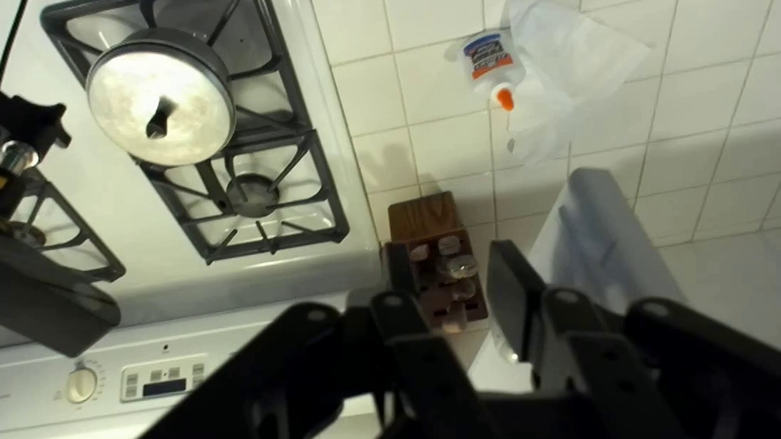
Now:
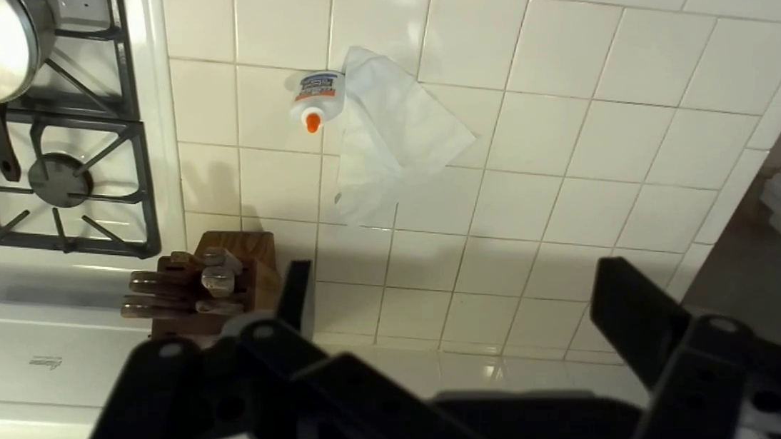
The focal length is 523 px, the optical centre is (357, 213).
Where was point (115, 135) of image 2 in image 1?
[295, 149]
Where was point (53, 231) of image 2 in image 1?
[258, 237]
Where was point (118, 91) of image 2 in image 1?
[287, 108]
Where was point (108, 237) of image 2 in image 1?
[300, 230]
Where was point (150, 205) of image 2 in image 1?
[334, 197]
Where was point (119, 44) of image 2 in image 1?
[284, 69]
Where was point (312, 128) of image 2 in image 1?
[506, 104]
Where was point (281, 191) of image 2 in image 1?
[453, 153]
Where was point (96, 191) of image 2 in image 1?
[284, 196]
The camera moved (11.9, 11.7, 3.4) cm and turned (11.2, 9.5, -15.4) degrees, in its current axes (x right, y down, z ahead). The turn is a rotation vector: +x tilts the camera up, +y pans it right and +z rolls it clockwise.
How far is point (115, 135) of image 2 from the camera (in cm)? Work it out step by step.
Match in image 1: (295, 149)
Lens distortion: small
Without the rotation = (295, 149) rotated by (-11.2, -9.5, 15.4) degrees = (212, 224)
Shift in x = 212 − 115 = 97 px
Pixels from centre = 212 − 357 = -145 px
Depth = (focal length × move right − pixels from centre × move ahead) / shift = (523 × 11.9 − (-145) × 3.4) / 97 = (6223.7 − (-493)) / 97 = 6716.7 / 97 = 69.2 cm
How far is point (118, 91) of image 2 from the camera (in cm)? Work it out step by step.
Match in image 1: (287, 108)
Lens distortion: small
Without the rotation = (287, 108) rotated by (-11.2, -9.5, 15.4) degrees = (217, 182)
Shift in x = 217 − 118 = 99 px
Pixels from centre = 217 − 357 = -140 px
Depth = (focal length × move right − pixels from centre × move ahead) / shift = (523 × 11.9 − (-140) × 3.4) / 99 = (6223.7 − (-476)) / 99 = 6699.7 / 99 = 67.7 cm
